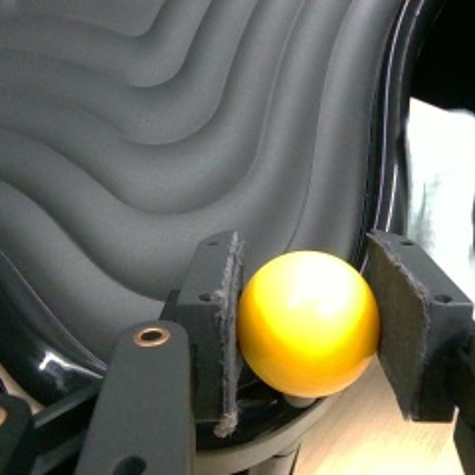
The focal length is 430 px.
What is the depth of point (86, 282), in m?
0.121
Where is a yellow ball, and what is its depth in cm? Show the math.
Position in the image: (307, 321)
Endpoints: (308, 252), (308, 396)
Size in the image = 396 - 252 = 144 px
Physical size ~ 2.9 cm
Depth = focal length * physical size / size in the image = 430 * 2.9 / 144 = 8.7 cm
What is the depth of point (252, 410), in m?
0.095
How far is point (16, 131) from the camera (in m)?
0.161
